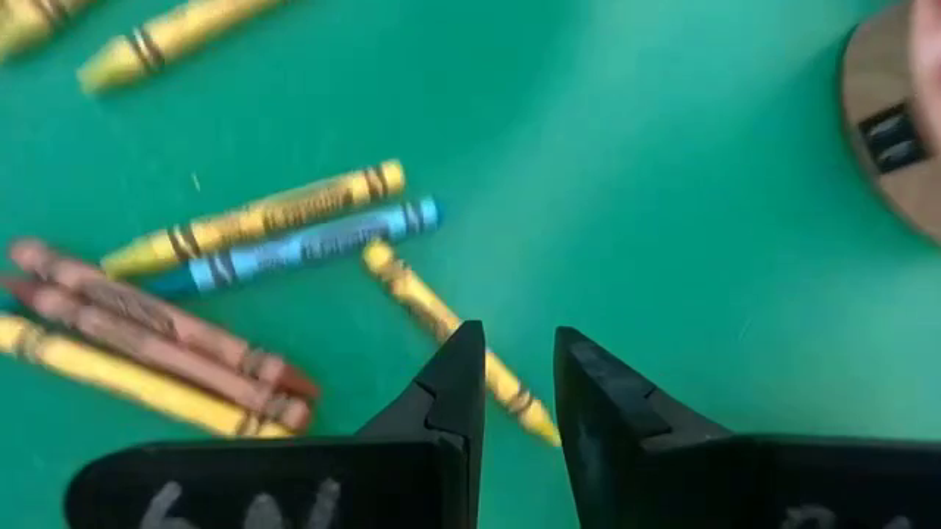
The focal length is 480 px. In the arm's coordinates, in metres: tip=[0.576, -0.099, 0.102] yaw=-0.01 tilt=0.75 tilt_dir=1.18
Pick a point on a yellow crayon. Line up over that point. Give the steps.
Yellow crayon: at (428, 310)
Going straight down, the gripper lands at: (435, 377)
Error right in the image ≈ -0.005 m
Error up in the image ≈ 0.023 m
Image right, in the arm's axes = (cos(yaw), sin(yaw)) = (cos(-0.01), sin(-0.01)) = (1.000, -0.010)
Image up, in the arm's axes = (-sin(yaw), cos(yaw)) = (0.010, 1.000)
Move = error right · image right + error up · image up = -0.005 · (1.000, -0.010) + 0.023 · (0.010, 1.000) = (-0.005, 0.023) m
Goal = tip + move = (0.576, -0.099) + (-0.005, 0.023) = (0.571, -0.076) m
Distance to move = √((-0.005)² + 0.023²) = 0.024 m
Lined up before the move (within 0.02 m)? 0.024 ≥ 0.02, so no
